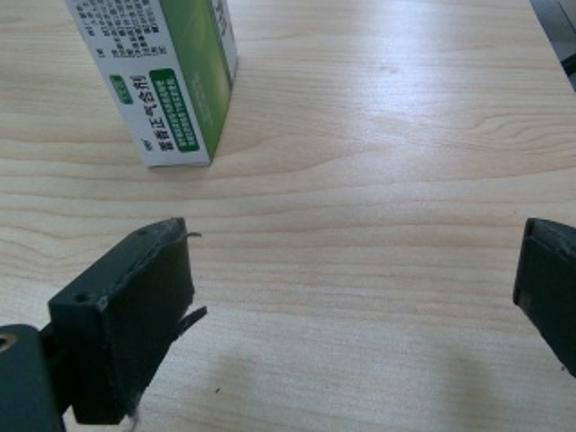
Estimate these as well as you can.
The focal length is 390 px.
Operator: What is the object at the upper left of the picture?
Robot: It is a box with printed writing on it.
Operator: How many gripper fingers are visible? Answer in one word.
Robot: Two
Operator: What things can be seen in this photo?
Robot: A printed box and two dark gripper fingers can be seen over a light wood-grain surface.
Operator: So how far away from us is the carton near (164, 76) in this picture?
Robot: As far as I can tell, the carton near (164, 76) is 13.5 cm from the camera.
Operator: Can you tell how far the point at (117, 44) is from the camera?
Robot: The distance from the camera to the point at (117, 44) is 12.7 cm.
Operator: How far is the point at (209, 368) from where the picture was taken?
Robot: Relative to the camera, the point at (209, 368) sits at a depth of 11.4 cm.
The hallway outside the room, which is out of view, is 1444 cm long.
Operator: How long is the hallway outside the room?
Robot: The hallway is 1444 cm long.
Operator: Range to the point at (101, 314)?
Robot: Along the camera's viewing axis, the point at (101, 314) is 6.3 cm out.
